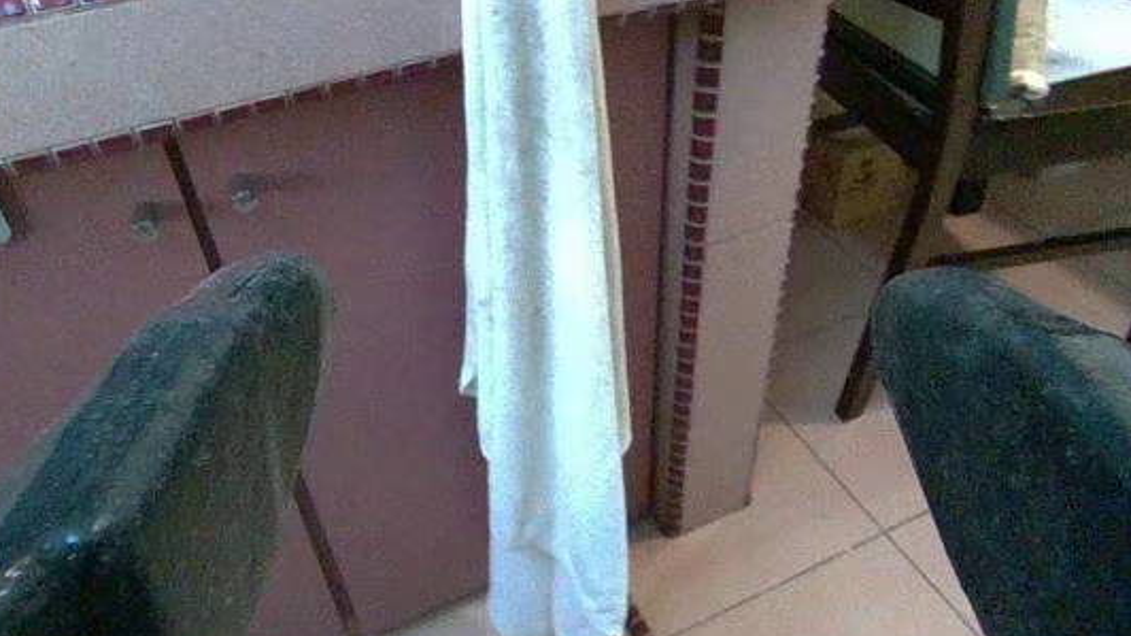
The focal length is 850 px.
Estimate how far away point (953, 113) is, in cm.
77.4
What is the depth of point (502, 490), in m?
0.648
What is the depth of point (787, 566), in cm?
90.5
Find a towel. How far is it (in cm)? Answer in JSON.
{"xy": [543, 371], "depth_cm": 56.0}
